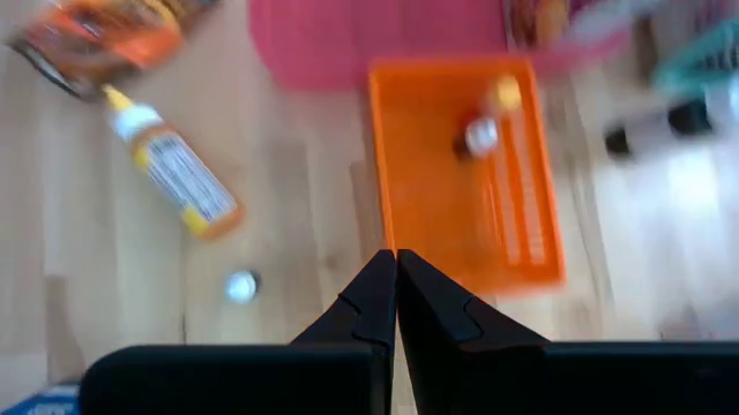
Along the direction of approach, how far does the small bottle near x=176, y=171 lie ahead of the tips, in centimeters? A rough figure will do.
13 cm
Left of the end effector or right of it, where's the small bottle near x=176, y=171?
left
